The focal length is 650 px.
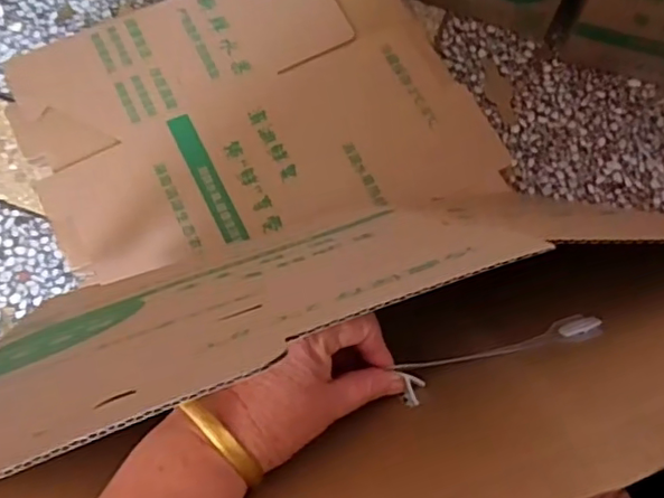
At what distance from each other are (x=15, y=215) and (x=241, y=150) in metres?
0.374

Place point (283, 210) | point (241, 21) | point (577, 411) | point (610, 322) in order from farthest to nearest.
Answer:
point (241, 21) → point (283, 210) → point (610, 322) → point (577, 411)

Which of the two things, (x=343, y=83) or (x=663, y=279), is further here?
(x=343, y=83)

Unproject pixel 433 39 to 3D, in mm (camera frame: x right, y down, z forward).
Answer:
(166, -341, 1050)

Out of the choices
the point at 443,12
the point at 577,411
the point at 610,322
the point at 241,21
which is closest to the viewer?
the point at 577,411

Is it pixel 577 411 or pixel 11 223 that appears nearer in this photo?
pixel 577 411

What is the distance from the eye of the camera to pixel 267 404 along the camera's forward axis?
1.020ft

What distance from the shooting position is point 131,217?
0.817m

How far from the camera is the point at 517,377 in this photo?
1.135 ft

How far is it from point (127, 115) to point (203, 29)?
0.538 ft

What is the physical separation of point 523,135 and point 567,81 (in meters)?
0.129

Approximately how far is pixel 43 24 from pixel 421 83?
64.4cm

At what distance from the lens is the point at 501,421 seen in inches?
12.86

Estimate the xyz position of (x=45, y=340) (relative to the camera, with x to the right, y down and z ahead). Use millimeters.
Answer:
(-219, 70, 510)

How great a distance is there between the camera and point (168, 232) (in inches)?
31.97

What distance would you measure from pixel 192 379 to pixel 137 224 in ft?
1.953

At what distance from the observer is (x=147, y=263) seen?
0.797 m

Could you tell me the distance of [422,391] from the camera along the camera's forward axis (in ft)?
1.189

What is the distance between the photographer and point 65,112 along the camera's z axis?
0.863 meters

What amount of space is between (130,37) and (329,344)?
28.41 inches

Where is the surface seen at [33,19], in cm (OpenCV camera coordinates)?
(-48.9, -37.6, 108.7)

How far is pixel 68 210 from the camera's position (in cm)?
81.6

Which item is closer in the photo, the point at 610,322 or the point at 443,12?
the point at 610,322
